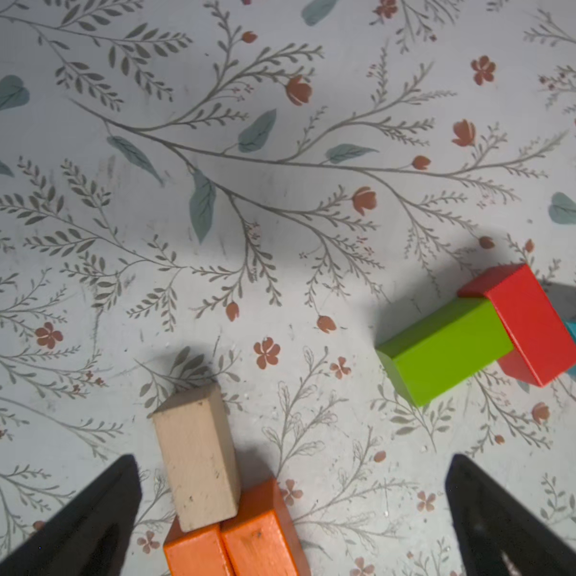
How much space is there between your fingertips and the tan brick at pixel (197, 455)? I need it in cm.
8.7cm.
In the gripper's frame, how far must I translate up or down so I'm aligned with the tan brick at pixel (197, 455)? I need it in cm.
Down 5.6cm.
